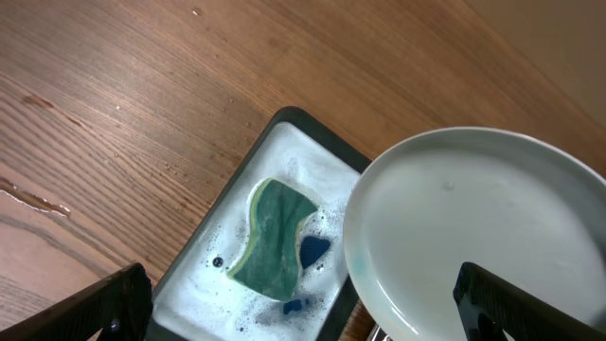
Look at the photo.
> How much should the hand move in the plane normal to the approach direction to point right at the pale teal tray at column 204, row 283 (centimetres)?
Left: 10.2 centimetres; down: 17.2 centimetres.
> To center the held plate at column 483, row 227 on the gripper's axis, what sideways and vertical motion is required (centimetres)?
Right: 12.5 centimetres; down: 5.6 centimetres.
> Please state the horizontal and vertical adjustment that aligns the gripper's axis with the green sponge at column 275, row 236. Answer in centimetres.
Left: 2.9 centimetres; down: 13.1 centimetres.
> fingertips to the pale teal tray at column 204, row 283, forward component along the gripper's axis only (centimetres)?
Approx. 16.2 centimetres.
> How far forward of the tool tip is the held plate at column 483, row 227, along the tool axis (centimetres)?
Approx. 10.2 centimetres.
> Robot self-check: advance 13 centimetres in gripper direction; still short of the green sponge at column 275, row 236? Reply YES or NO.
YES.
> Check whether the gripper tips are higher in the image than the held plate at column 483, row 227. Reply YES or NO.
NO.
